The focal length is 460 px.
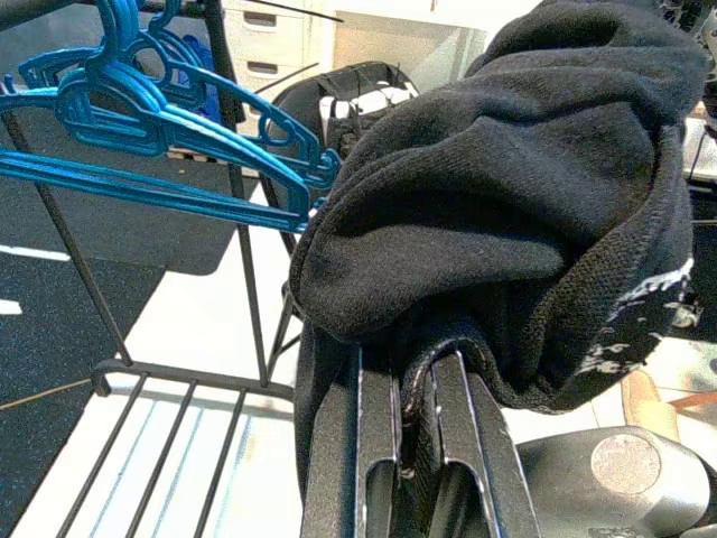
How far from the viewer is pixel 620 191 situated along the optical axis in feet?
0.303

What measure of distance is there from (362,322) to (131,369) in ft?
3.129

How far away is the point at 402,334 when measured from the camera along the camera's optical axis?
0.263ft

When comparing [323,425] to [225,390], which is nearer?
[323,425]

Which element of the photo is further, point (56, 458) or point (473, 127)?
point (56, 458)

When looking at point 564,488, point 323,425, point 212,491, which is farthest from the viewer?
point 212,491

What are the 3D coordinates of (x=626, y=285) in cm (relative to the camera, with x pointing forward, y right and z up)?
(8.1, 4.8, -0.3)

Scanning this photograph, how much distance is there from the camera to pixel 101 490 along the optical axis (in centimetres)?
85.1

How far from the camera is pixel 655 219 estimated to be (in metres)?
0.082

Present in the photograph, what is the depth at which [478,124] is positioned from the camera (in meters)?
0.086

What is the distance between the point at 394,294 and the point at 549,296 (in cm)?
3.2

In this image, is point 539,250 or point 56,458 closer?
point 539,250

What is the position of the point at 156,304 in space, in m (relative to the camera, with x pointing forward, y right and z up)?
(1.164, -0.516, -0.096)

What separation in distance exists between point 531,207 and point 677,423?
52.30 inches

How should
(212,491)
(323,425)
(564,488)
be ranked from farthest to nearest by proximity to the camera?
(212,491), (564,488), (323,425)

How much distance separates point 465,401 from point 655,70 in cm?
8.9

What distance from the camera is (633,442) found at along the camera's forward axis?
0.346m

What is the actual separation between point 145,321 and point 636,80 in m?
1.190

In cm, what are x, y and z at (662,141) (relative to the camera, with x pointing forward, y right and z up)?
(9.5, 6.4, 2.6)

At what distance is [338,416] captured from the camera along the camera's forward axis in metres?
0.074

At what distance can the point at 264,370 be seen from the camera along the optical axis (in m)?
0.908

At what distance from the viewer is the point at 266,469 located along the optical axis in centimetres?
92.3
